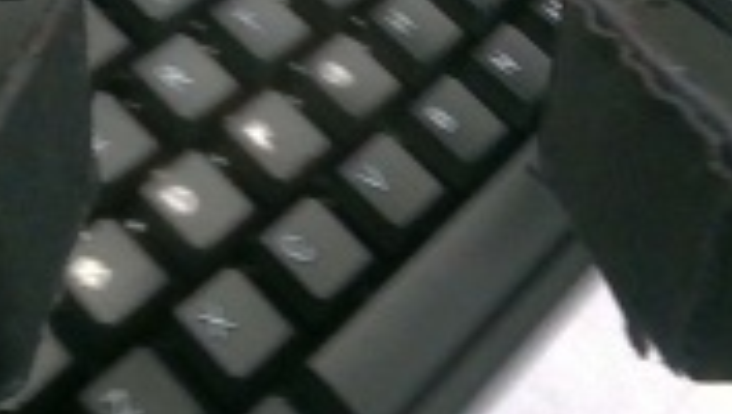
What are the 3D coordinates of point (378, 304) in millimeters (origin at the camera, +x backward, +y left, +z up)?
(-150, -1, -16)

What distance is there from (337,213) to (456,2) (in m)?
0.053

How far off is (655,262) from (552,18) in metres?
0.097

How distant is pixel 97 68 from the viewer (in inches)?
5.99

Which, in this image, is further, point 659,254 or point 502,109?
point 502,109

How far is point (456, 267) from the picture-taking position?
15.7cm

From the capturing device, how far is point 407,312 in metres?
0.151

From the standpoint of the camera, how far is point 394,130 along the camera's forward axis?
16.5 cm

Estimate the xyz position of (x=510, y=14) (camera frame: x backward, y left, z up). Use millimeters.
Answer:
(-185, -29, 40)

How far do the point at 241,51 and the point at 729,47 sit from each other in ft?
0.297

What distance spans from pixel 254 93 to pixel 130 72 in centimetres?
2.3

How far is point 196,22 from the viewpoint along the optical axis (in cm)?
16.6

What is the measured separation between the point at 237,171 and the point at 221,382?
0.036 meters

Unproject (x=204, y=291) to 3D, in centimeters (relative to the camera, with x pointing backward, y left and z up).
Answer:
(-14.2, 2.6, -1.3)

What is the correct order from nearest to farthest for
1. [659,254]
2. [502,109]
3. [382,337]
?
1. [659,254]
2. [382,337]
3. [502,109]

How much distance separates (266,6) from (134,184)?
0.043 metres

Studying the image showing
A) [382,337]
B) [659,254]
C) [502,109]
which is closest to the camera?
[659,254]

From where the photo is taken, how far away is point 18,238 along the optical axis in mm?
83

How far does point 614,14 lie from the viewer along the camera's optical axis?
0.332ft

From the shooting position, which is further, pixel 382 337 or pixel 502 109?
pixel 502 109

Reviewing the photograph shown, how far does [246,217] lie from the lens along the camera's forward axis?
150 millimetres

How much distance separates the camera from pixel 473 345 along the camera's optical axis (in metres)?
0.154
